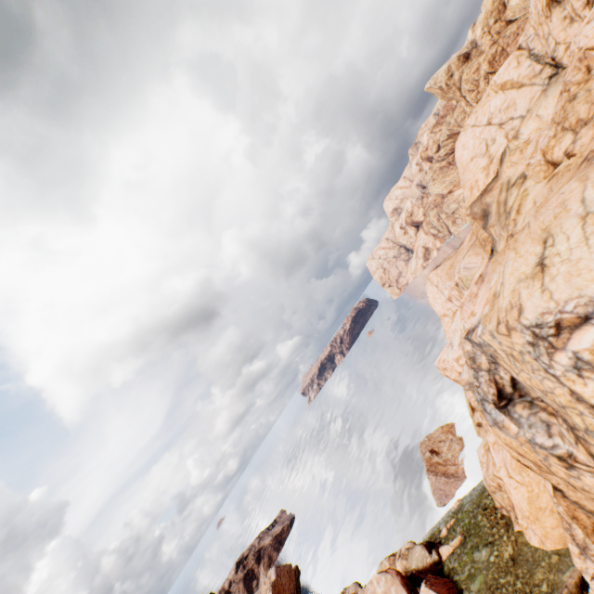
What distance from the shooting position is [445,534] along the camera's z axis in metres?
37.6

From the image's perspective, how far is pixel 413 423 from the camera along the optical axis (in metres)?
65.8

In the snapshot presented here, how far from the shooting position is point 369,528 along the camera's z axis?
2213 inches

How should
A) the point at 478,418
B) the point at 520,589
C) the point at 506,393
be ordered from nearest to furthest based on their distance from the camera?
the point at 506,393, the point at 520,589, the point at 478,418

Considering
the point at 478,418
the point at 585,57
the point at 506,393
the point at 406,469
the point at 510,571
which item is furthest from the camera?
the point at 406,469

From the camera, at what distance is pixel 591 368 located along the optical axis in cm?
975

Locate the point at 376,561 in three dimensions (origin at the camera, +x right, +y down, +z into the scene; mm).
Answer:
(13009, 43438, 48688)

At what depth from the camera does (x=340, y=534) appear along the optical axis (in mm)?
65125

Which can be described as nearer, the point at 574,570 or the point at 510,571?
the point at 574,570

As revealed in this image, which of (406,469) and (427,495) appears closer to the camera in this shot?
(427,495)

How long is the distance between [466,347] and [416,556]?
36.2 meters

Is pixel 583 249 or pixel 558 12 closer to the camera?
pixel 583 249

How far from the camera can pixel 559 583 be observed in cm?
2077

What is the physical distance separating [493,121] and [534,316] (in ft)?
100

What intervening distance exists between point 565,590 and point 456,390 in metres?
41.7

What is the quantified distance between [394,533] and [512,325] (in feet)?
176

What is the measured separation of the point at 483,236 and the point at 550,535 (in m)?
25.0

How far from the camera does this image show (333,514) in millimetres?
74188

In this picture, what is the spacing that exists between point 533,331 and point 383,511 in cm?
5934

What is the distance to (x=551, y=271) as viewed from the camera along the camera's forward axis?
10648 mm

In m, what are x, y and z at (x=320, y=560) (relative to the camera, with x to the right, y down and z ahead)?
(5.25, 58.36, 65.88)

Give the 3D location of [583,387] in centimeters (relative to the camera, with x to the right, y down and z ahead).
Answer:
(980, 310, 1016)

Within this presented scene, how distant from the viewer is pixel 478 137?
33000 millimetres
